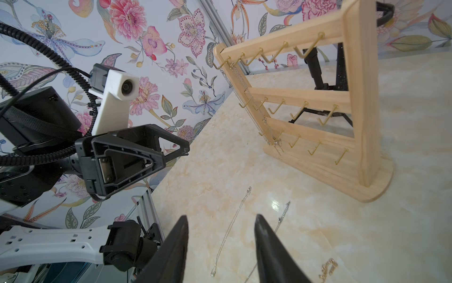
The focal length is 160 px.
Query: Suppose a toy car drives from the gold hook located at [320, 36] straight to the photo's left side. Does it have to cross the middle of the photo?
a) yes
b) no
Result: a) yes
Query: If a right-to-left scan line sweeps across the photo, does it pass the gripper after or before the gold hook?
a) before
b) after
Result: b) after
